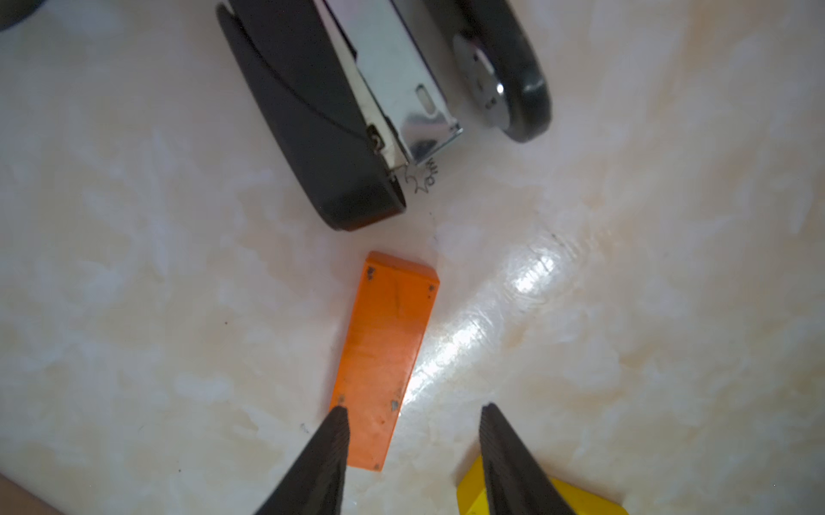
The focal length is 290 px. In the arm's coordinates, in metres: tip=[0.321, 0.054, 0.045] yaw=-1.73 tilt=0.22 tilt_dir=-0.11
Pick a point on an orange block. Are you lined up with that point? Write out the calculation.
Orange block: pixel (389, 352)
Spot straight below the gripper: (411, 380)
Gap right in the image ≈ -0.009 m
Gap up in the image ≈ 0.012 m
Image right, in the arm's axes = (cos(yaw), sin(yaw)) = (cos(-1.73), sin(-1.73)) = (-0.159, -0.987)
Image up, in the arm's axes = (-sin(yaw), cos(yaw)) = (0.987, -0.159)
Move = gap right × image right + gap up × image up = -0.009 × (-0.159, -0.987) + 0.012 × (0.987, -0.159) = (0.013, 0.007) m
Target = tip + move = (0.321, 0.054) + (0.013, 0.007) = (0.334, 0.061) m
Length of the move = √(0.013² + 0.007²) = 0.015 m
Lined up (within 0.02 m)? 0.015 < 0.02, so yes
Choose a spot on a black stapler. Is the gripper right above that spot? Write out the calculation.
Black stapler: pixel (321, 116)
Spot straight below the gripper: (411, 380)
Gap right in the image ≈ -0.025 m
Gap up in the image ≈ 0.088 m
Image right, in the arm's axes = (cos(yaw), sin(yaw)) = (cos(-1.73), sin(-1.73)) = (-0.159, -0.987)
Image up, in the arm's axes = (-sin(yaw), cos(yaw)) = (0.987, -0.159)
Move = gap right × image right + gap up × image up = -0.025 × (-0.159, -0.987) + 0.088 × (0.987, -0.159) = (0.091, 0.011) m
Target = tip + move = (0.321, 0.054) + (0.091, 0.011) = (0.412, 0.065) m
Length of the move = √(0.091² + 0.011²) = 0.092 m
Lined up (within 0.02 m)? 0.092 ≥ 0.02, so no
